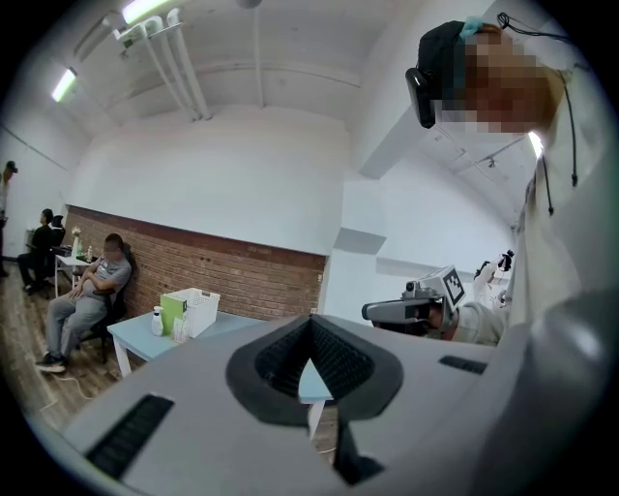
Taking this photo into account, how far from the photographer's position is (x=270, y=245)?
1.174 meters

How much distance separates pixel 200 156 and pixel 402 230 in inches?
87.34

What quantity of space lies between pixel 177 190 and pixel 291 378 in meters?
1.734

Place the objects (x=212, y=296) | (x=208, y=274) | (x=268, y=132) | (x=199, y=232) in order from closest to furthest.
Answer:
(x=212, y=296) < (x=199, y=232) < (x=208, y=274) < (x=268, y=132)

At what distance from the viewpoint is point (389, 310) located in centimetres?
18.8

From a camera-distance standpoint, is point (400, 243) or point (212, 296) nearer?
point (212, 296)

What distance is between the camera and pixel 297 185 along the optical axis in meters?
1.261

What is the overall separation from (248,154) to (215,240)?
89.0 cm

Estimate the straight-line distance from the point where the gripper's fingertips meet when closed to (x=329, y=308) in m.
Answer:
1.098

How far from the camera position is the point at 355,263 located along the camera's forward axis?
3.888 ft

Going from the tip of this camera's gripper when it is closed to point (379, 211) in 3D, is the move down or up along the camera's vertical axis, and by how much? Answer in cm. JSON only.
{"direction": "up", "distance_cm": 33.1}

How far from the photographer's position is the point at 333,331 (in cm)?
8.2

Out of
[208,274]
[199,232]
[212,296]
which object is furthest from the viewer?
[208,274]

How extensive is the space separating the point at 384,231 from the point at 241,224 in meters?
1.173

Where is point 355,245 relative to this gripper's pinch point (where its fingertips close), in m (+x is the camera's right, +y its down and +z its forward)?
(0.368, -0.053, 1.054)

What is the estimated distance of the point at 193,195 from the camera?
1.106 m

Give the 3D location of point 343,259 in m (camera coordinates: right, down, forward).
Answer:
(0.282, 0.112, 1.177)

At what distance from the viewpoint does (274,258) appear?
1.290m

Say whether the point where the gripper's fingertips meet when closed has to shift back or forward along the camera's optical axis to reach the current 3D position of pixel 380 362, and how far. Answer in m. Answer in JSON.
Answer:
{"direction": "back", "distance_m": 0.062}

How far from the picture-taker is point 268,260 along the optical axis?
1.280 metres

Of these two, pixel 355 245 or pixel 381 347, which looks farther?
pixel 355 245

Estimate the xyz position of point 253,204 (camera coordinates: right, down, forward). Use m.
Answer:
(-0.475, -0.347, 1.181)

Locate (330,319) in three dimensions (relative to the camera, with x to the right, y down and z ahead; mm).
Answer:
(15, 55, 101)

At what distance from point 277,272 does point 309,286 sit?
12.39 inches

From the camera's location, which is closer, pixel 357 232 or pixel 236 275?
pixel 357 232

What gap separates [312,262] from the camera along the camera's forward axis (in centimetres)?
134.0

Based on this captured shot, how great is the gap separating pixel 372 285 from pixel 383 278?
0.227 meters
